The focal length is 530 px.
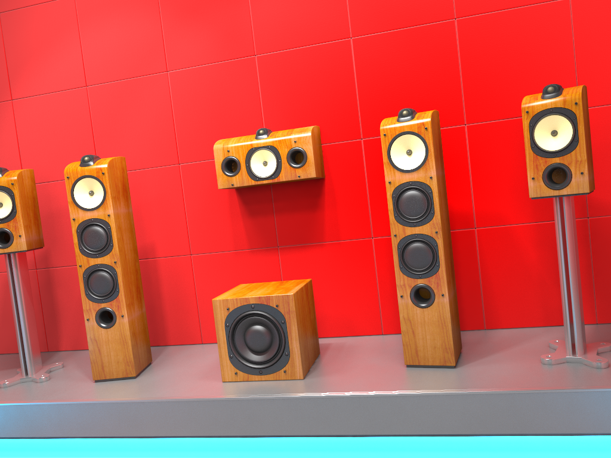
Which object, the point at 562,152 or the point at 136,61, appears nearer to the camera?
the point at 562,152

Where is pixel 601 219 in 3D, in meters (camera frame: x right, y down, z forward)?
(1.36, -0.05, 2.43)

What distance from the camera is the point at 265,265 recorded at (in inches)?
111

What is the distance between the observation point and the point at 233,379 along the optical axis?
2243 millimetres

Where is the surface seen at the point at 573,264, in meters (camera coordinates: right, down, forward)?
(1.01, 0.13, 2.00)

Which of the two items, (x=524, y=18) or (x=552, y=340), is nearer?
(x=552, y=340)

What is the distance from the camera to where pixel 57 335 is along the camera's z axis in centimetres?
314

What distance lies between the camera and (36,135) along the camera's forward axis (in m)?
3.07

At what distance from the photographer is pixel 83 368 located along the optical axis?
2.71 metres

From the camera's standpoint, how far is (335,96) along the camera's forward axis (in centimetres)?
266

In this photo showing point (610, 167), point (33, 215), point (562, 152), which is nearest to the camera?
point (562, 152)

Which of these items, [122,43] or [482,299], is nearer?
[482,299]

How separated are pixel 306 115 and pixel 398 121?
72 cm

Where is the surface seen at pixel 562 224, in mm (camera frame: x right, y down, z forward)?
(993, -17, 2041)

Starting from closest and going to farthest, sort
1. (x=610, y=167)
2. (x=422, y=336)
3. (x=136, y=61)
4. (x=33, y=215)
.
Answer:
(x=422, y=336), (x=610, y=167), (x=33, y=215), (x=136, y=61)

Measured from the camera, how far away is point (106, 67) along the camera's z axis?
293 cm

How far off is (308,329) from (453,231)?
867mm

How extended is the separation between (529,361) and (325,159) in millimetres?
1324

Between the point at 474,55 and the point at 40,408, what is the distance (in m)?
2.51

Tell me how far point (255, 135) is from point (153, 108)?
0.67 metres

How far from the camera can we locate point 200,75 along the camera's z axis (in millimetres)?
2811

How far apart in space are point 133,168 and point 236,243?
0.72 metres

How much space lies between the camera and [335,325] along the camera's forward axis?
9.04 feet
